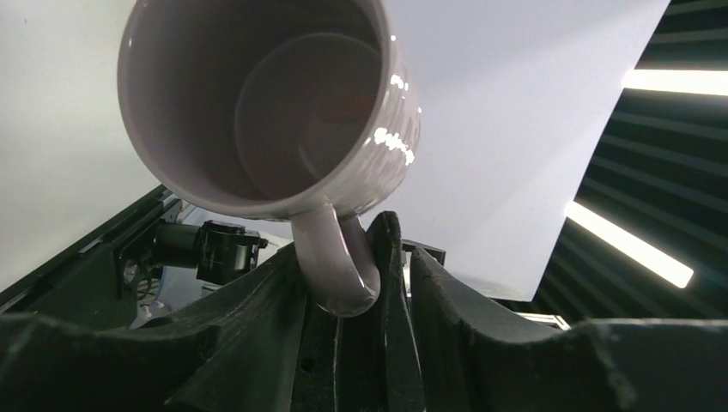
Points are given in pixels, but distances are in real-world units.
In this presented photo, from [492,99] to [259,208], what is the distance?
0.835 m

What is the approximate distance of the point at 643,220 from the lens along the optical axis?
1.902 meters

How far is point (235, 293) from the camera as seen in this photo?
0.094 m

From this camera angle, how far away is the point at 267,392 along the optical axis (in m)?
0.095

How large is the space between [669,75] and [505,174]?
1.624m

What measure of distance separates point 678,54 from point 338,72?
2449 mm

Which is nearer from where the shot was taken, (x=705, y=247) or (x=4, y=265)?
(x=4, y=265)

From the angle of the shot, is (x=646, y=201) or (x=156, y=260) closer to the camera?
(x=156, y=260)

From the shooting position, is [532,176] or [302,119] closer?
[302,119]

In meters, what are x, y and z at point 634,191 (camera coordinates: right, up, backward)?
(1.422, 0.098, -1.972)

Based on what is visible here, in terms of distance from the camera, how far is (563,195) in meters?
0.985

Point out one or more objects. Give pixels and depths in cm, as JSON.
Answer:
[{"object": "mug", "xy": [258, 103], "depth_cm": 16.8}]

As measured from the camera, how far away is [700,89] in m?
1.740

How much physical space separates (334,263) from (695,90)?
2.352 m

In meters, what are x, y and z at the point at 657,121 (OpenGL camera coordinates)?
(1.517, 0.467, -1.937)

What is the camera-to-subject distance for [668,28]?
195.4 centimetres

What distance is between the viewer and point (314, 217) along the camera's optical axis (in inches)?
4.16

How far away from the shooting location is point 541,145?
0.913m
